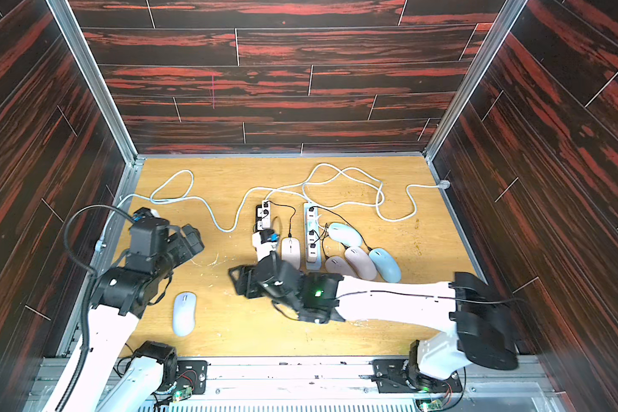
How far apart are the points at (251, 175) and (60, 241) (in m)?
0.633
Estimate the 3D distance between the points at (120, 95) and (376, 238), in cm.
96.7
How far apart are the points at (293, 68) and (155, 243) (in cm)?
67.5
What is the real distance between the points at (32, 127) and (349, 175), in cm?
96.7
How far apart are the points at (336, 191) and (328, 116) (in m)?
0.267
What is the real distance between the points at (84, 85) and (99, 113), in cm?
10.1
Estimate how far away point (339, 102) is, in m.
1.061
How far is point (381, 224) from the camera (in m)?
1.029
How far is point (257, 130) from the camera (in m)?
1.163
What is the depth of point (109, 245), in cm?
100.6
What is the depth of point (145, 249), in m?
0.534
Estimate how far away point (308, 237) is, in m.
0.922
